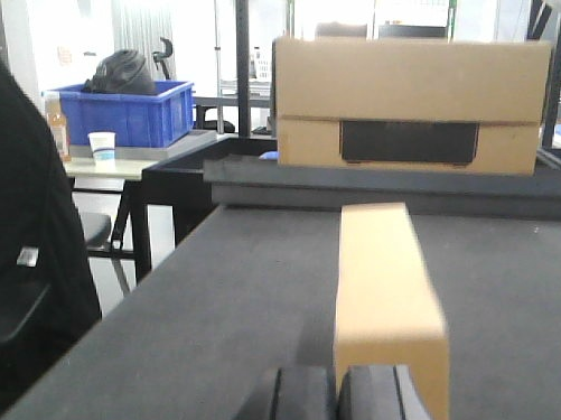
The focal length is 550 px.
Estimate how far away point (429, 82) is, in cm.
95.4
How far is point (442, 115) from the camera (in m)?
0.972
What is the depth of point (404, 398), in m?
0.104
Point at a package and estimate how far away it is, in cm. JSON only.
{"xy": [384, 291], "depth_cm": 30.3}
